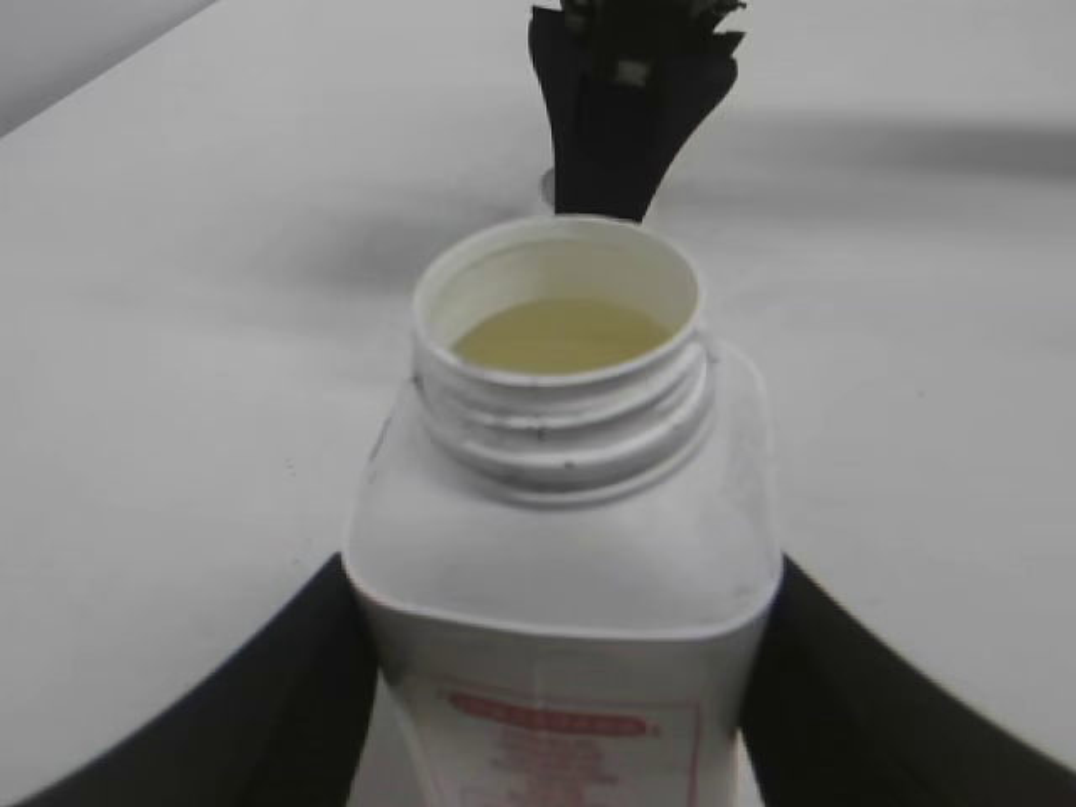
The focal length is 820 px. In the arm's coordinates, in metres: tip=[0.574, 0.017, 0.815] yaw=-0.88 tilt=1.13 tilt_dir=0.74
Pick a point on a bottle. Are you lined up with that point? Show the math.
Bottle: pixel (562, 555)
Going straight down, the gripper lands at: (556, 620)
Gap right in the image ≈ 0.002 m
Gap up in the image ≈ -0.003 m
Image right, in the arm's axes = (cos(yaw), sin(yaw)) = (cos(-0.88), sin(-0.88)) = (0.637, -0.771)
Image up, in the arm's axes = (-sin(yaw), cos(yaw)) = (0.771, 0.637)
Move = gap right * image right + gap up * image up = 0.002 * (0.637, -0.771) + (-0.003) * (0.771, 0.637) = (-0.001, -0.003) m
Target = tip + move = (0.574, 0.017) + (-0.001, -0.003) = (0.573, 0.014) m
Distance to move = sqrt((-0.001)^2 + (-0.003)^2) = 0.003 m
Lined up (within 0.02 m)? 0.003 < 0.02, so yes
